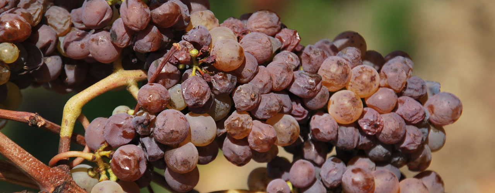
How far from the grape seen at (128,163) is the pale yellow grape seen at (284,129)? Use a full sentence. In the real scene, the pale yellow grape seen at (284,129) and the grape seen at (128,163) are separated by 6.3 cm, point to point.
Which is at less depth: the point at (416,164) or the grape seen at (128,163)? Use a full sentence. Between the point at (416,164) and the grape seen at (128,163), the one more in the foreground is the grape seen at (128,163).
Tell me the distance from the viewpoint to the point at (118,132). Use a full sentence. In this image, the depth of the point at (118,132) is roughly 16.6 cm.
From the camera, how far is the pale yellow grape seen at (284,129)? Use a full sentence. From the lens, the pale yellow grape seen at (284,129) is about 18.4 cm away.
What's the distance from my viewpoint to the point at (200,87)? Use a full sentence. The camera sees the point at (200,87) at a depth of 16.3 cm.
Using depth, how far is the point at (118,132) from the point at (200,87)? Use a full sentence. The real-world distance between the point at (118,132) and the point at (200,87) is approximately 3.5 cm.
